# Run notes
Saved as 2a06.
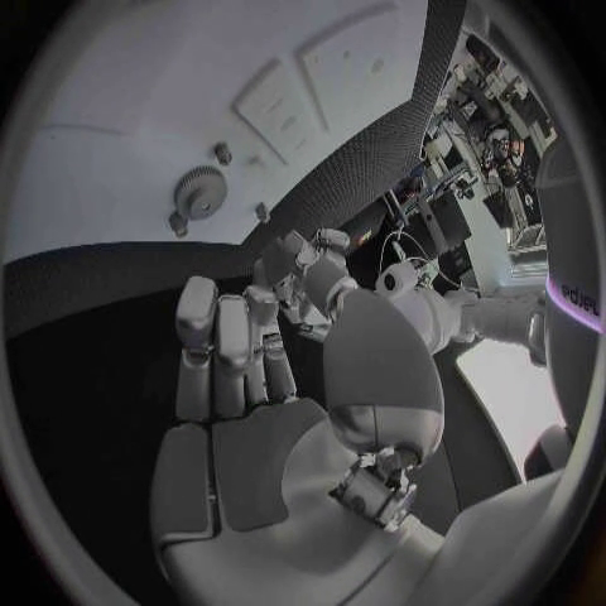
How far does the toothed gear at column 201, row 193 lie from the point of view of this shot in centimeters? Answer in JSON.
{"result_cm": 14.3}

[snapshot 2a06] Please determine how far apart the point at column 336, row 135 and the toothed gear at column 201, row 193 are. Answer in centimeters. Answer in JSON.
{"result_cm": 19.3}

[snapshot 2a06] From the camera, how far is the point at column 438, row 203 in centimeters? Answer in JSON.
{"result_cm": 89.4}

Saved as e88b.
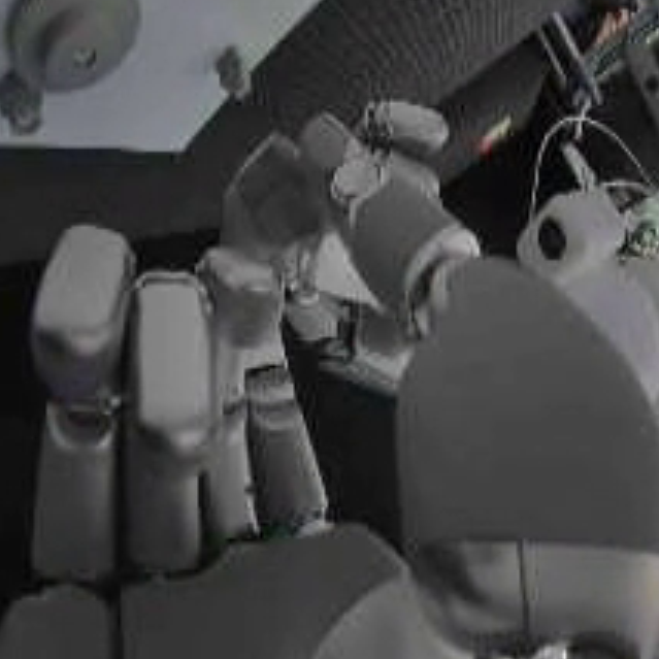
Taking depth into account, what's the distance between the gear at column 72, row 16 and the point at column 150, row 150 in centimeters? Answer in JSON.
{"result_cm": 16.1}

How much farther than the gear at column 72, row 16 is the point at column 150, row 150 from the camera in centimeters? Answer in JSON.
{"result_cm": 15.8}

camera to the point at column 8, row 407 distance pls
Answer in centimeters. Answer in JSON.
{"result_cm": 49.1}

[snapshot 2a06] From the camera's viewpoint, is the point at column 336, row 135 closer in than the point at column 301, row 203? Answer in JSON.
{"result": true}

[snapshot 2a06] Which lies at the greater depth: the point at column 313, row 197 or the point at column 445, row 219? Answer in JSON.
{"result": "point at column 445, row 219"}

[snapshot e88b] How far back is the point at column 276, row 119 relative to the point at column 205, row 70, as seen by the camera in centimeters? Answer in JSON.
{"result_cm": 13.5}

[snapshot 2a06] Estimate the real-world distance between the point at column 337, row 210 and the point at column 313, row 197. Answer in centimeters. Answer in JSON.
{"result_cm": 17.6}

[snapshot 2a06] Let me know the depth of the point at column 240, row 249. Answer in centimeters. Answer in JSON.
{"result_cm": 35.8}

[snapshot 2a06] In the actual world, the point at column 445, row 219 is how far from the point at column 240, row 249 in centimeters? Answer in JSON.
{"result_cm": 131.2}

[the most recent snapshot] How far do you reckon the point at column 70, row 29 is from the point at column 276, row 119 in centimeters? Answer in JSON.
{"result_cm": 26.2}

